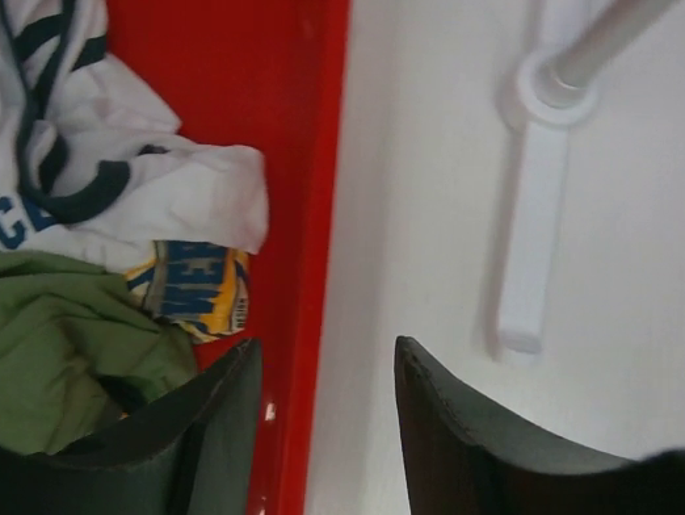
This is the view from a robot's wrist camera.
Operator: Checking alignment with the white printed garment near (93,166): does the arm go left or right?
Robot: Left
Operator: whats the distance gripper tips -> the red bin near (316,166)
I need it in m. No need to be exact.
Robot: Around 0.15 meters
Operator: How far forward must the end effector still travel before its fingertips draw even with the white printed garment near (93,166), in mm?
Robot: Around 166 millimeters
